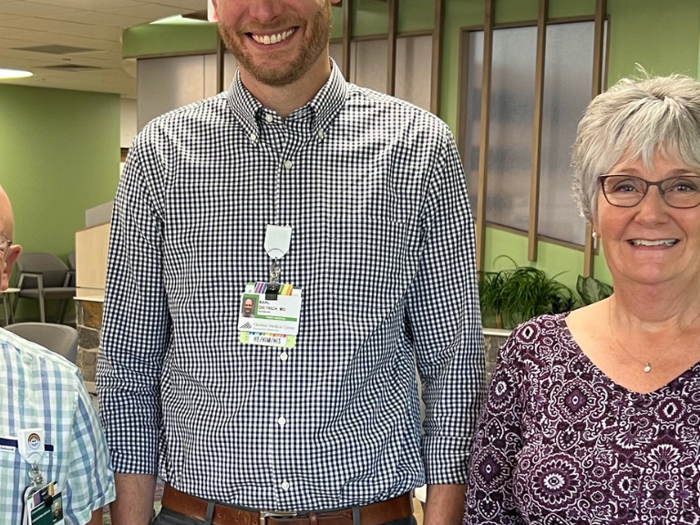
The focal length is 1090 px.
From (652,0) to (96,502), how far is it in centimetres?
709

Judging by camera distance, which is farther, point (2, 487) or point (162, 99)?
point (162, 99)

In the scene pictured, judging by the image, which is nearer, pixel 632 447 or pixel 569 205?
pixel 632 447

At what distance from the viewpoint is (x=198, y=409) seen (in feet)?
6.38

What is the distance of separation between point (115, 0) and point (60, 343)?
474 centimetres

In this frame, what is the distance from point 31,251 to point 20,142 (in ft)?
5.27

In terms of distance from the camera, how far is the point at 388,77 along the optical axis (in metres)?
9.47

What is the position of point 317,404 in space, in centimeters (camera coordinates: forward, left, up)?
(188, 6, -24)

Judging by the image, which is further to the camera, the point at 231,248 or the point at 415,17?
the point at 415,17

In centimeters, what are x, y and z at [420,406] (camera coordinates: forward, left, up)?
(227, -14, -30)

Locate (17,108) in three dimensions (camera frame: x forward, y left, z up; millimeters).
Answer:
(15622, 4857, 2257)

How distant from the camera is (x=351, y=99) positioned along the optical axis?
2035 mm

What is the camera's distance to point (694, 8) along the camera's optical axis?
26.3 feet

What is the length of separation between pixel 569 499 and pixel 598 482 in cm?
6

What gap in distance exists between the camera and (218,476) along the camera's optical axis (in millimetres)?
1892

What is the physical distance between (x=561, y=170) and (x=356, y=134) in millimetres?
6989

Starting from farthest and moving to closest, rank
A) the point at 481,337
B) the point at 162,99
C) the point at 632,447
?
the point at 162,99
the point at 481,337
the point at 632,447

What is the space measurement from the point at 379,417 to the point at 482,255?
7.41 metres

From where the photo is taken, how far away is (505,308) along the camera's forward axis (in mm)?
8465

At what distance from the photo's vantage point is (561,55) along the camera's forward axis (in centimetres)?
866

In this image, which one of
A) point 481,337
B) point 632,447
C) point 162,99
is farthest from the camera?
point 162,99

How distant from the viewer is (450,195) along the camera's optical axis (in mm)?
2025

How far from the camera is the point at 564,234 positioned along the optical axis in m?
8.85
